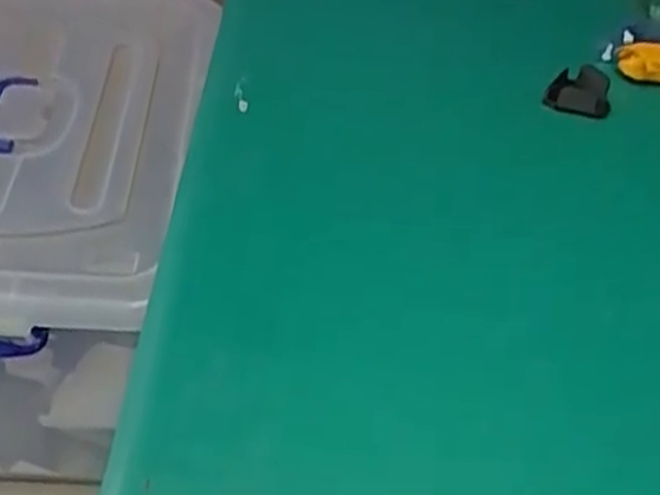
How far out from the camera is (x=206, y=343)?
752 millimetres

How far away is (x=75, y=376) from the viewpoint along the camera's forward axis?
1.02 m

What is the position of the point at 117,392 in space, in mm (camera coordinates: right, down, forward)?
(-252, 173, 1028)

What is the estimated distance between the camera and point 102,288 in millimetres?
860

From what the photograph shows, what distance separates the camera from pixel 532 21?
86.5 cm

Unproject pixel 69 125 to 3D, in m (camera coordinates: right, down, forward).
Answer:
(-0.331, -0.155, 1.081)

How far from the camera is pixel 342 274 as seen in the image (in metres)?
0.72

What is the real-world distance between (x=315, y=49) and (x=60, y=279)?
1.327 ft

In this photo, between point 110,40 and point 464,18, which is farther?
point 110,40

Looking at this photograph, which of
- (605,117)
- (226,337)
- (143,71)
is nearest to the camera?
(605,117)

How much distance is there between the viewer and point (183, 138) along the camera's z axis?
1.33 m

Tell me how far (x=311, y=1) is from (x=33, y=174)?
38.1 cm

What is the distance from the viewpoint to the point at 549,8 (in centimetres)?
83.9

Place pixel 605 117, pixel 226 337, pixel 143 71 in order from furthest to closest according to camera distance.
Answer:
pixel 143 71 → pixel 226 337 → pixel 605 117

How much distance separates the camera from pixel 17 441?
110.7 cm

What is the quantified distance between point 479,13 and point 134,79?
0.52 metres

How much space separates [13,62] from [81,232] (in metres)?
0.40

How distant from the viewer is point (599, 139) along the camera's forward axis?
56.2 cm

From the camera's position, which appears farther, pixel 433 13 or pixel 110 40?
pixel 110 40

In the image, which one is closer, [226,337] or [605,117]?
[605,117]

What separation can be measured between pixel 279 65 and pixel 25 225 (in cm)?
38.7

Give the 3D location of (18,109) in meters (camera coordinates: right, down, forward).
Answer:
(-0.384, -0.170, 1.047)

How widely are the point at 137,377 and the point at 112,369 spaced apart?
0.28 m
